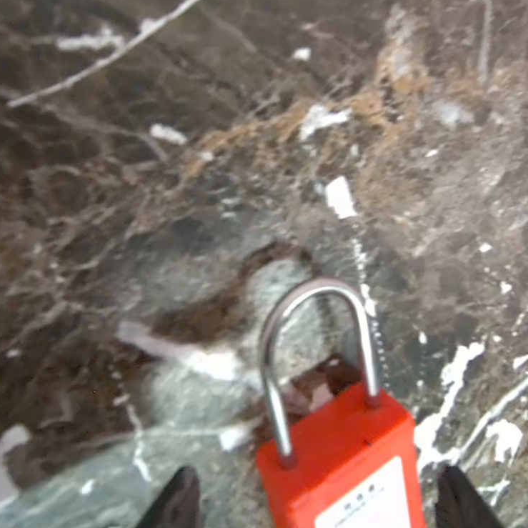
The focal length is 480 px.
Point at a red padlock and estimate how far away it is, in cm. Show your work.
Position in the image: (336, 465)
Endpoints: (259, 470), (413, 426)
Size in pixels = sqrt((413 - 259)^2 + (470 - 426)^2) = 160 px
Real size: about 4.1 cm
Depth = focal length * real size / size in pixels = 480 * 4.1 / 160 = 12.3 cm
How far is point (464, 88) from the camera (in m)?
0.136
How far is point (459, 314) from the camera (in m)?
0.159
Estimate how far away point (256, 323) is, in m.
0.117
